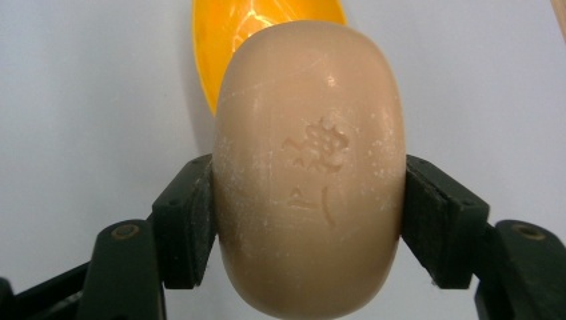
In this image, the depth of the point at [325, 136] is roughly 68 mm.
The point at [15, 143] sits 170 mm from the camera.
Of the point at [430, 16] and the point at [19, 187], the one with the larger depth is the point at [430, 16].
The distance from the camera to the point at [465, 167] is 204 mm.
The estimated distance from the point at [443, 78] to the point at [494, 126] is 51 mm.
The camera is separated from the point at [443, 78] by 209 mm.
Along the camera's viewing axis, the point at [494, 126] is 210 mm out.
